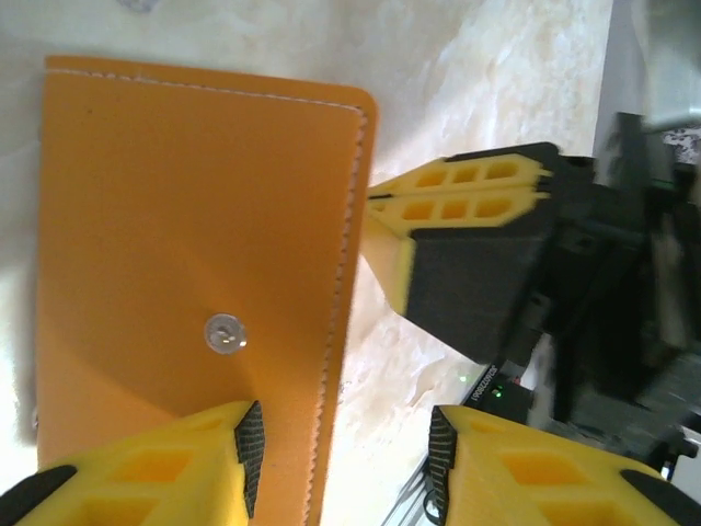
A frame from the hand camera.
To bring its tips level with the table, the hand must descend 7.7 cm.
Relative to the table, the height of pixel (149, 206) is 4.0 cm.
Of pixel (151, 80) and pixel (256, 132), pixel (151, 80) is lower.
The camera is 12.6 cm above the table.
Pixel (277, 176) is 6.2 cm above the table.
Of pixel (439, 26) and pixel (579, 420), pixel (439, 26) is lower.
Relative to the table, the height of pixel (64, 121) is 1.8 cm.
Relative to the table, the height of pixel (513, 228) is 8.6 cm.
